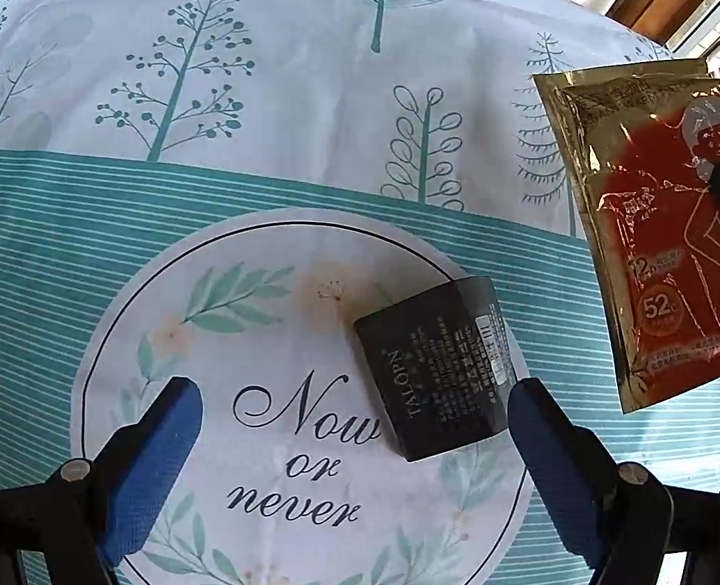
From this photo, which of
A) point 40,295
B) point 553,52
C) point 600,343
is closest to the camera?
point 40,295

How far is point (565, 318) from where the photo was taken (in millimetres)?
184

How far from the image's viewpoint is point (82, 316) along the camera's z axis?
160 millimetres

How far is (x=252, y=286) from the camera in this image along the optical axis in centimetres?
17.1

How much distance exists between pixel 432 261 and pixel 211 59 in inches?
6.09

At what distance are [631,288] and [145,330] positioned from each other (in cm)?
19.5

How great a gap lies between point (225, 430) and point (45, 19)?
0.957 feet

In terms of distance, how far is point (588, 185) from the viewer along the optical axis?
0.499ft

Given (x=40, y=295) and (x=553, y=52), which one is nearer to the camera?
(x=40, y=295)

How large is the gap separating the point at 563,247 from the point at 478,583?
0.535ft

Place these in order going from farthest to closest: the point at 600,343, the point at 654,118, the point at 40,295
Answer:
the point at 600,343 > the point at 40,295 > the point at 654,118

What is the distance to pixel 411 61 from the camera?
0.669 ft

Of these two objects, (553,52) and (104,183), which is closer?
(104,183)

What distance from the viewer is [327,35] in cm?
20.2

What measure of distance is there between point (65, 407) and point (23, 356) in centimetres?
3.3

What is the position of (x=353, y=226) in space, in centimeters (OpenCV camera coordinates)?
(-0.3, -2.8, 18.1)

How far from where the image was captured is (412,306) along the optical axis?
0.159 m

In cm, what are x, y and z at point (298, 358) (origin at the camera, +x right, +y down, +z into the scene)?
(-2.4, 2.6, 16.8)

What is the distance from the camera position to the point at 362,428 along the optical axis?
6.49 inches

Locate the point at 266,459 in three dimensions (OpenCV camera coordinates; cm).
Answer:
(-3.6, 6.6, 15.8)

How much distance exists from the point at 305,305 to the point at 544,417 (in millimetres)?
106

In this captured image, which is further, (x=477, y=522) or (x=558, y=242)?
(x=558, y=242)

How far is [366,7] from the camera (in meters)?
0.210
